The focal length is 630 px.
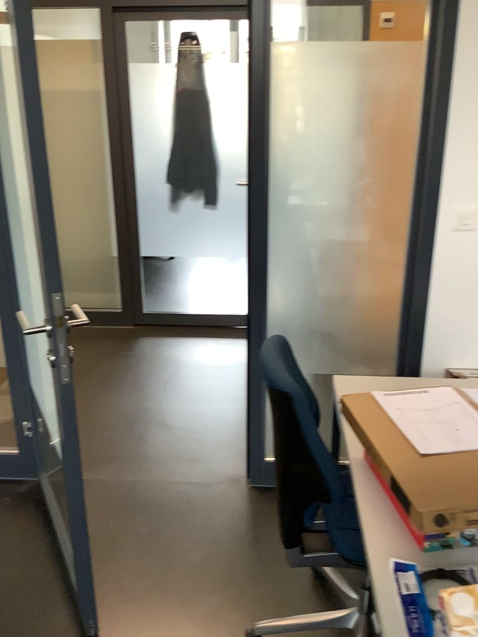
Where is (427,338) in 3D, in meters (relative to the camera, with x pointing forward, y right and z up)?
(2.36, 0.71, -0.07)

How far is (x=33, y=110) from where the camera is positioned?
1.43 m

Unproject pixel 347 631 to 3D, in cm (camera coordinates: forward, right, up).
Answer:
(191, 33, -94)

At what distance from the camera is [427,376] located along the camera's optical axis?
2357 millimetres

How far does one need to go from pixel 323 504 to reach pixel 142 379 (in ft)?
7.23

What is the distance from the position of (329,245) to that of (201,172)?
2003 millimetres

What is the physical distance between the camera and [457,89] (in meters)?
2.03

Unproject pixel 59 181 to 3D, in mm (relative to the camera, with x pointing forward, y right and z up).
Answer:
(4276, -1221, 937)

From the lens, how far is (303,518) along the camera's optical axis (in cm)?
178

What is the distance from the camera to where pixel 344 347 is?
8.14 feet

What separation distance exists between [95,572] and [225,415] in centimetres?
123

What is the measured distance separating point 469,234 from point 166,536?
1563 mm

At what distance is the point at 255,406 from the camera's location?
259 cm

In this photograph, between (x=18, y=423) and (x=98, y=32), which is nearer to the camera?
(x=18, y=423)

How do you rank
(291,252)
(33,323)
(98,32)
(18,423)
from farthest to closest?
(98,32) → (18,423) → (291,252) → (33,323)

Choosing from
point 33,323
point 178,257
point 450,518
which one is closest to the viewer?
point 450,518

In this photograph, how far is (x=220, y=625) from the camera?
1.99 m

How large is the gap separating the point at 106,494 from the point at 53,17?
2978 mm

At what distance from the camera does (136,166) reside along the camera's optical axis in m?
4.14

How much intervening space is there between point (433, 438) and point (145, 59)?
3.35m

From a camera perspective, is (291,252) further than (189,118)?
No

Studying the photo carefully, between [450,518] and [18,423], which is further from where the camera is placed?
[18,423]

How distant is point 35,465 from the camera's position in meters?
2.66
